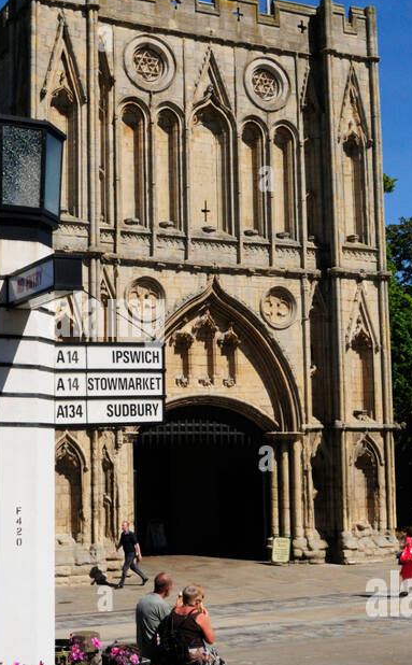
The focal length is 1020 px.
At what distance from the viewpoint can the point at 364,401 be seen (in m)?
30.7

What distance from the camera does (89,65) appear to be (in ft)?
86.9

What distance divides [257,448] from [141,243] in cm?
731

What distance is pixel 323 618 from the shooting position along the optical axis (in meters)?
18.7

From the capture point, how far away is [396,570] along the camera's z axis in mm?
27373

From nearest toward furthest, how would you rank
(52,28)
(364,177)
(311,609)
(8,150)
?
(8,150) < (311,609) < (52,28) < (364,177)

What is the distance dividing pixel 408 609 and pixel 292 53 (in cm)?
1778

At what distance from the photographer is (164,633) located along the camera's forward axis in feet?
35.2

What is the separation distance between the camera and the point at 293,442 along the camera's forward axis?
29504mm

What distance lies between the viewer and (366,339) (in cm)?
3082

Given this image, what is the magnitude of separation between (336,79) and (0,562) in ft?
86.0

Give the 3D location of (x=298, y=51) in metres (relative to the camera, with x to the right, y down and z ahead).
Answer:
(2.73, -8.42, 31.21)

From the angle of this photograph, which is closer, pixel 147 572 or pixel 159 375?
pixel 159 375

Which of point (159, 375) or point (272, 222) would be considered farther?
point (272, 222)

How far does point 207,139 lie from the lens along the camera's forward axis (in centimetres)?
2951

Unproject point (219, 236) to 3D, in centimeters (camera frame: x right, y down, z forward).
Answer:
(37, -271, 2895)

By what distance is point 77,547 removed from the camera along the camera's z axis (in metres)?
24.7

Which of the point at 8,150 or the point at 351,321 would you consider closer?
the point at 8,150

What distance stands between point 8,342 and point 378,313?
24.5 m

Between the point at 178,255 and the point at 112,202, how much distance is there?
245cm

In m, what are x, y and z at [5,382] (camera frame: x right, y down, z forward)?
(-1.52, 0.38, 7.61)

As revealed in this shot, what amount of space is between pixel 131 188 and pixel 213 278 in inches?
133

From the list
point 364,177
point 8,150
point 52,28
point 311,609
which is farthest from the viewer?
point 364,177
